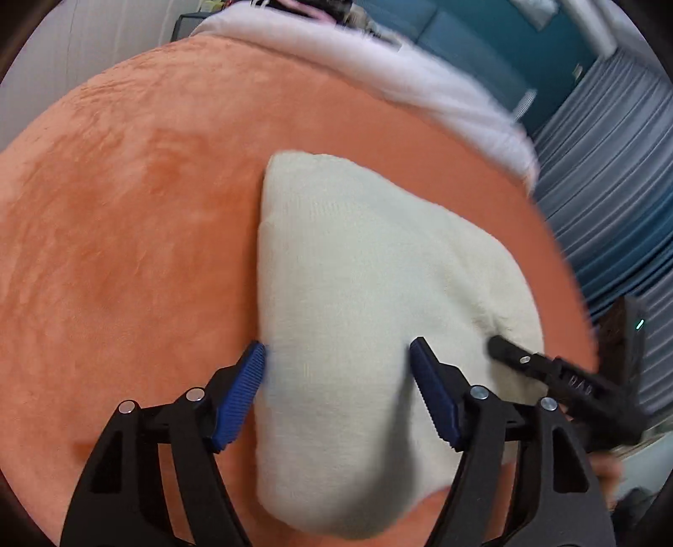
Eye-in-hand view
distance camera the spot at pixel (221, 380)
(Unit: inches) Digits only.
3.1
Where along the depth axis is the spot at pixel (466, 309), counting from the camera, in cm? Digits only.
16.5
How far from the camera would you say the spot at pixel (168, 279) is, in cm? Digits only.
14.4
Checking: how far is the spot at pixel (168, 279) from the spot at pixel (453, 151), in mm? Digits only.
792
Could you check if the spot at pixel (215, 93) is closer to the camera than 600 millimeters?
yes
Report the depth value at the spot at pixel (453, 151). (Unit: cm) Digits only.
66.5
